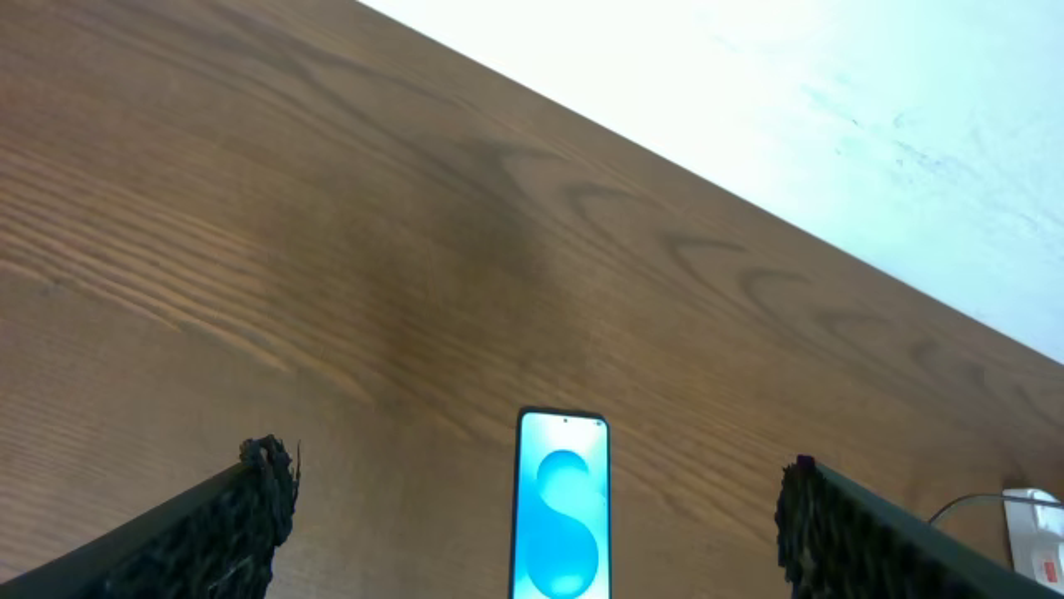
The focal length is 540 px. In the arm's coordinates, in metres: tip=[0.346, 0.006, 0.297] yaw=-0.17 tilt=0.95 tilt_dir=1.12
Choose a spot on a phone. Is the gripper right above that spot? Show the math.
Phone: at (559, 538)
Where the gripper would land: (365, 533)
Error right in the picture ≈ 0.135 m
Error up in the picture ≈ 0.000 m
Picture right, in the arm's axes = (cos(yaw), sin(yaw)) = (cos(-0.17), sin(-0.17)) = (0.986, -0.169)
Picture up, in the arm's axes = (-sin(yaw), cos(yaw)) = (0.169, 0.986)
Move = error right * picture right + error up * picture up = 0.135 * (0.986, -0.169) + 0.000 * (0.169, 0.986) = (0.133, -0.023) m
Target = tip + move = (0.346, 0.006) + (0.133, -0.023) = (0.479, -0.017) m
Distance to move = sqrt(0.133^2 + (-0.023)^2) = 0.135 m
Lined up (within 0.02 m)? 0.135 >= 0.02, so no
